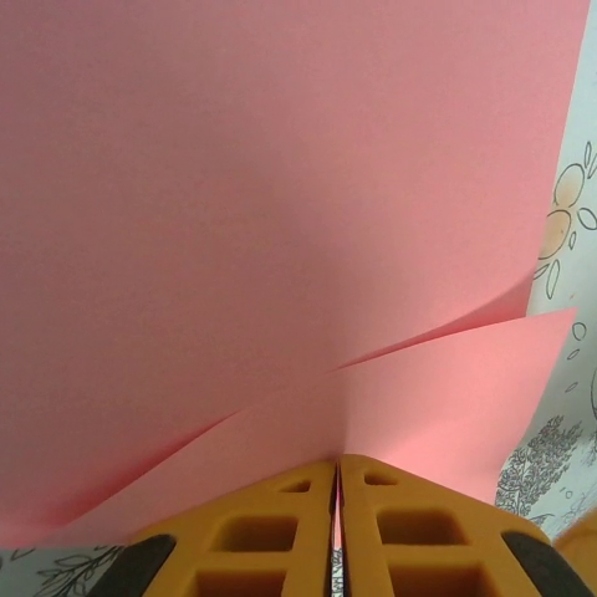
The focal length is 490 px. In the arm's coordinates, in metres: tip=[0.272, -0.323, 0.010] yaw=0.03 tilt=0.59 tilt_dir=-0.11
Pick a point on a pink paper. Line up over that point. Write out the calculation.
Pink paper: pixel (440, 409)
Spot straight below the gripper: (334, 478)
Gap right in the image ≈ 0.026 m
Gap up in the image ≈ 0.004 m
Image right, in the arm's axes = (cos(yaw), sin(yaw)) = (cos(0.03), sin(0.03)) = (1.000, 0.030)
Image up, in the arm's axes = (-sin(yaw), cos(yaw)) = (-0.030, 1.000)
Move = gap right * image right + gap up * image up = 0.026 * (1.000, 0.030) + 0.004 * (-0.030, 1.000) = (0.026, 0.005) m
Target = tip + move = (0.272, -0.323) + (0.026, 0.005) = (0.298, -0.318) m
Distance to move = sqrt(0.026^2 + 0.005^2) = 0.026 m
Lined up before moving (within 0.02 m)? 0.026 >= 0.02, so no
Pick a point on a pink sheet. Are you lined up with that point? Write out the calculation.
Pink sheet: pixel (203, 204)
Spot straight below the gripper: (334, 478)
Gap right in the image ≈ -0.017 m
Gap up in the image ≈ 0.059 m
Image right, in the arm's axes = (cos(yaw), sin(yaw)) = (cos(0.03), sin(0.03)) = (1.000, 0.030)
Image up, in the arm's axes = (-sin(yaw), cos(yaw)) = (-0.030, 1.000)
Move = gap right * image right + gap up * image up = -0.017 * (1.000, 0.030) + 0.059 * (-0.030, 1.000) = (-0.019, 0.058) m
Target = tip + move = (0.272, -0.323) + (-0.019, 0.058) = (0.253, -0.265) m
Distance to move = sqrt((-0.019)^2 + 0.058^2) = 0.061 m
Lined up (within 0.02 m)? 0.061 >= 0.02, so no
